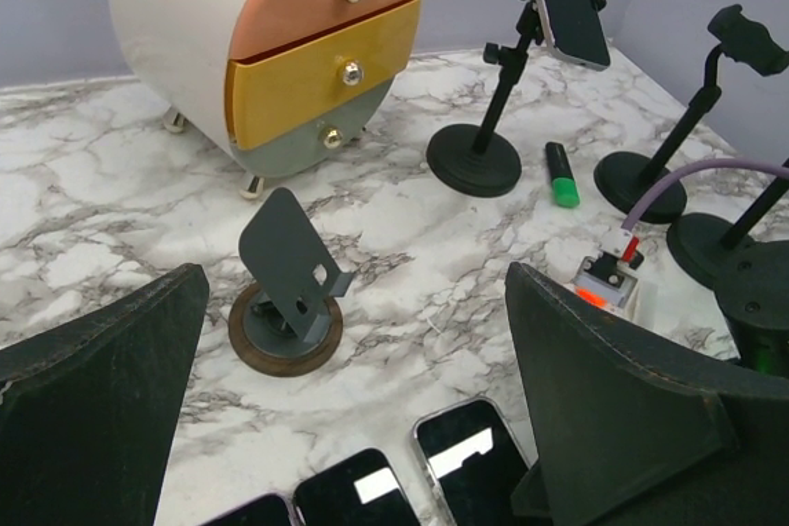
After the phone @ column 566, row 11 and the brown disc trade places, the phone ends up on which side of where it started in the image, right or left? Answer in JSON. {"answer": "left"}
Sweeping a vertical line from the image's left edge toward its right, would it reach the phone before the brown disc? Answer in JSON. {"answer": "no"}
